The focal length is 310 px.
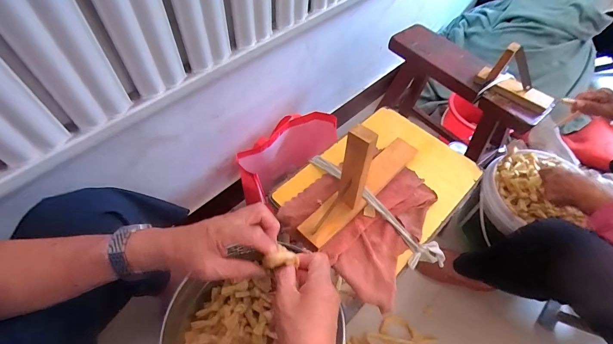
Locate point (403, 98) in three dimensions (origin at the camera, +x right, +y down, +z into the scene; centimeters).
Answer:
(30.5, -23.3, 99.1)

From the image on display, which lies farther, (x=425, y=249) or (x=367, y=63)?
(x=367, y=63)

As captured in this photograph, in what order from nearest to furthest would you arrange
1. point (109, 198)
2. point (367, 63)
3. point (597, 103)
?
point (109, 198)
point (597, 103)
point (367, 63)

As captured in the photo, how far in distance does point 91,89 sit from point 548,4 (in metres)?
1.435

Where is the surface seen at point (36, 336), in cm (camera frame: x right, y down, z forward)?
(-33.2, 20.3, 38.6)

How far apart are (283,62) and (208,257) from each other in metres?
0.536

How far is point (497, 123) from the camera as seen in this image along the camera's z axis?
0.725 m

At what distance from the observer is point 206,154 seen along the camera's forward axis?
2.455 feet

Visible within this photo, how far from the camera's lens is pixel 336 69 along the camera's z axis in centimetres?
96.1

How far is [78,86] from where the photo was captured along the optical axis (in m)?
0.424

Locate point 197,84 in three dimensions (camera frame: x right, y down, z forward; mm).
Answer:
(-197, -158, 568)

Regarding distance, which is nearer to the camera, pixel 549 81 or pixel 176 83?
pixel 176 83

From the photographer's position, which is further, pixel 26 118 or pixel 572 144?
pixel 572 144

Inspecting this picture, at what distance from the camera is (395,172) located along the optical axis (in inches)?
21.06

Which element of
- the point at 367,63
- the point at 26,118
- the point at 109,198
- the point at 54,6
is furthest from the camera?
the point at 367,63

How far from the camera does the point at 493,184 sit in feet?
2.536

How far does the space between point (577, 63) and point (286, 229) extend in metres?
1.228

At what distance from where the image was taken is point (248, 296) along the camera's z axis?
61.5 cm

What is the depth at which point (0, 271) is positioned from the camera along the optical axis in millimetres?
338

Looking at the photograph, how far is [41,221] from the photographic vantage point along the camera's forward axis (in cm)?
42.5

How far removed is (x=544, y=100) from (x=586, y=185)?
0.204m

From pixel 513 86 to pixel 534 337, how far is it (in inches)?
26.71

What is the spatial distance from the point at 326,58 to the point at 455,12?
2.693ft
